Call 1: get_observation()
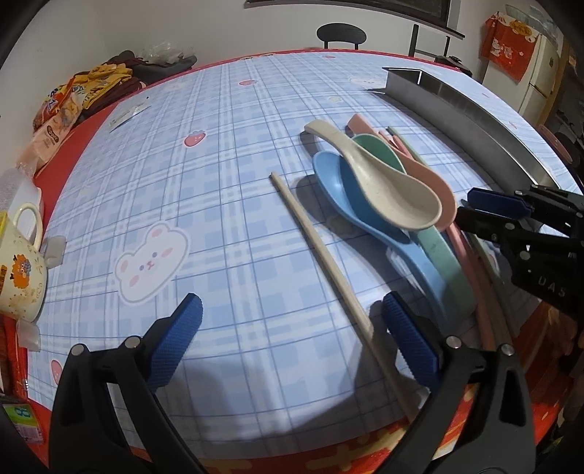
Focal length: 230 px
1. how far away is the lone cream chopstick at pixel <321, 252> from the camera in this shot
The depth at the lone cream chopstick at pixel <321, 252> is 13.5 centimeters.
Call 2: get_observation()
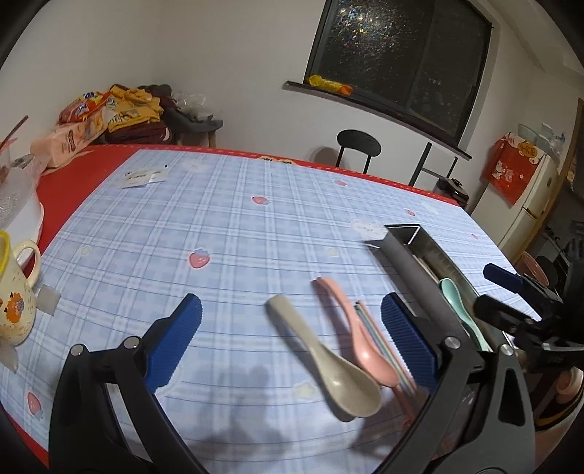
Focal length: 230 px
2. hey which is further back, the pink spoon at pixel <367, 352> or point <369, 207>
Measured from the camera, the farther of the pink spoon at pixel <367, 352> and point <369, 207> is point <369, 207>.
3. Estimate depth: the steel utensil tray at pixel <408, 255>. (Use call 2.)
Relative to the camera, the steel utensil tray at pixel <408, 255> sits at a depth of 28.2 centimeters.
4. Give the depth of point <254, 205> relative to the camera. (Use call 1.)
Point <254, 205> sits 15.6 centimeters from the camera.
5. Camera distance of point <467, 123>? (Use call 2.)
Point <467, 123> sits 128.7 centimeters from the camera.
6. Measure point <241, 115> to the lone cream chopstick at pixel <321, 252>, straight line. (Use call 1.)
Measured in 3D, the distance from point <241, 115> to the lone cream chopstick at pixel <321, 252> is 19.0 centimeters.
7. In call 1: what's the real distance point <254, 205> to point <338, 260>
The 3D distance between point <254, 205> and point <338, 260> comes to 6.9 centimeters.
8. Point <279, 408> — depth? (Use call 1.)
Along the camera's viewing axis, point <279, 408> is 8.9 centimeters out.
